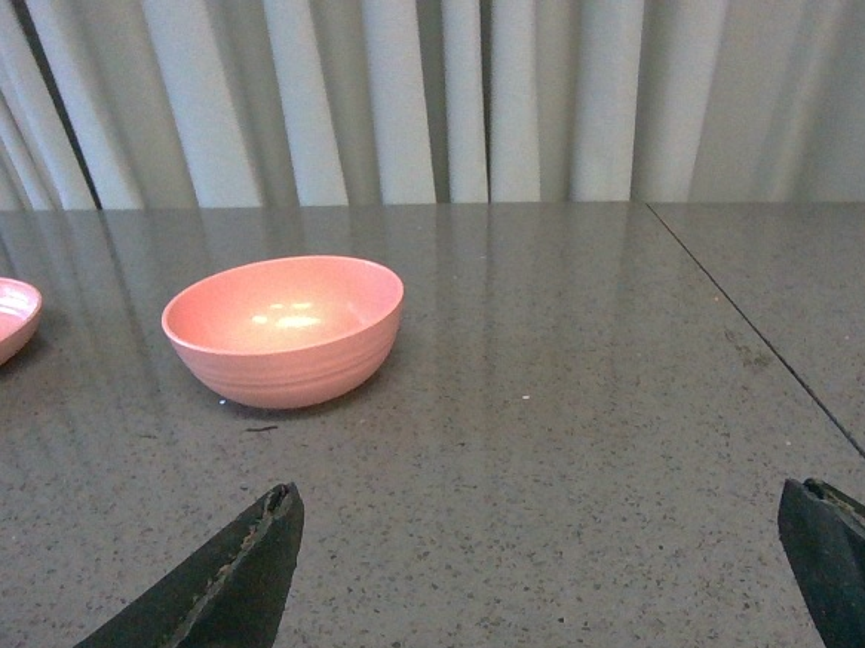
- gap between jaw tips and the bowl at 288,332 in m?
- About 0.333 m
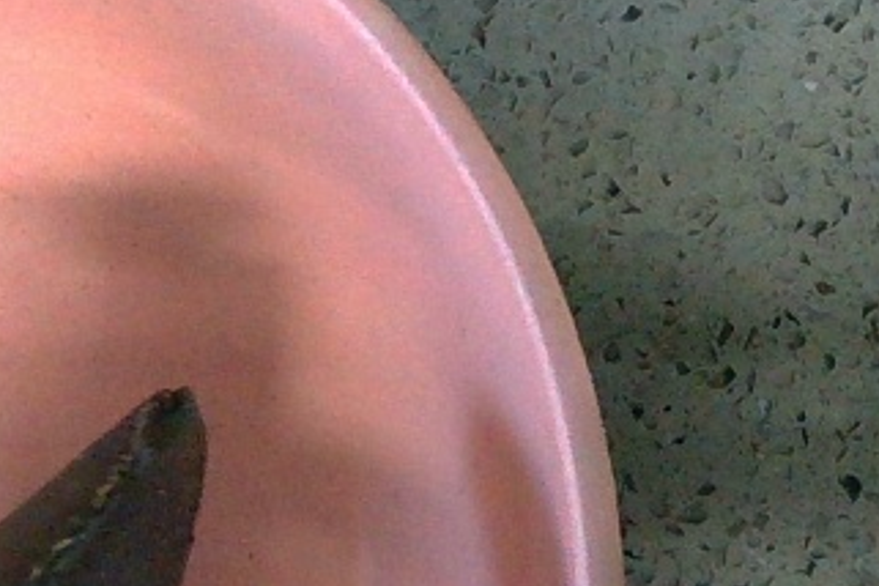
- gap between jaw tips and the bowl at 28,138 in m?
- About 0.076 m
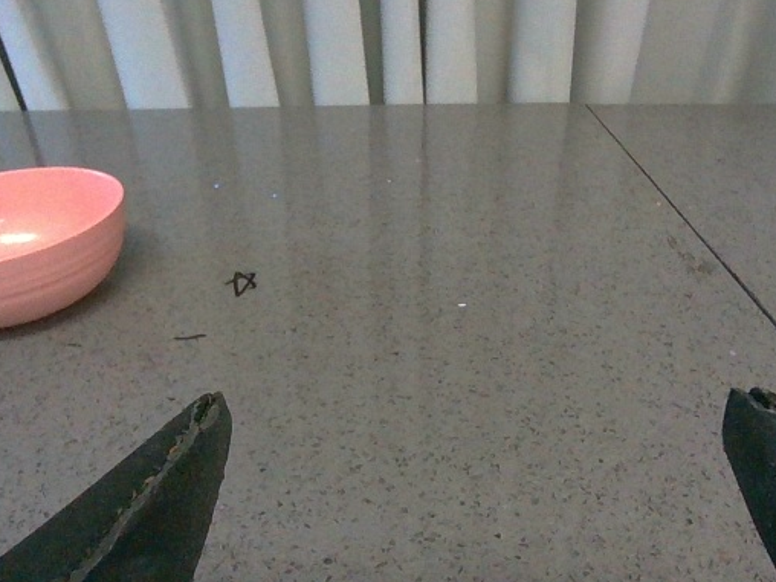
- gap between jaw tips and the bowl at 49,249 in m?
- About 0.275 m
